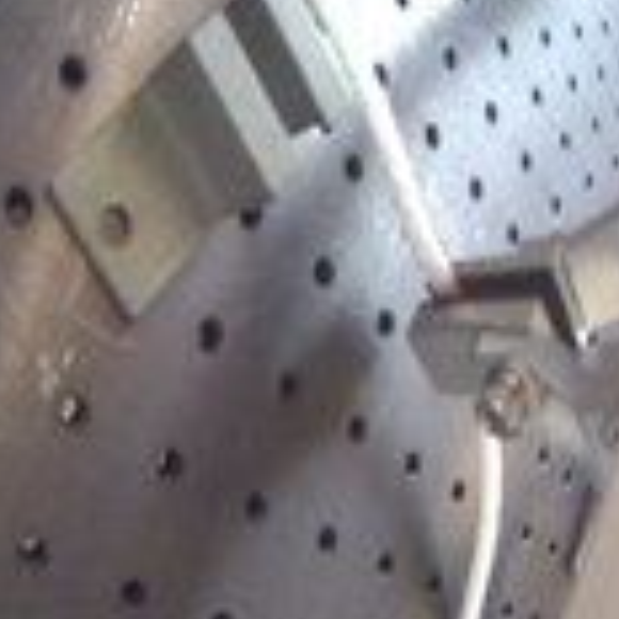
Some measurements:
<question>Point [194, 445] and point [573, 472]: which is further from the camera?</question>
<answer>Point [573, 472]</answer>
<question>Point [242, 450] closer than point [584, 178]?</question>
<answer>Yes</answer>
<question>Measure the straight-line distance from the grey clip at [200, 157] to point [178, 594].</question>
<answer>7.5 cm</answer>
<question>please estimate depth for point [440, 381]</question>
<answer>13.3 cm</answer>
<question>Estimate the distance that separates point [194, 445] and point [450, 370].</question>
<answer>6.1 cm</answer>
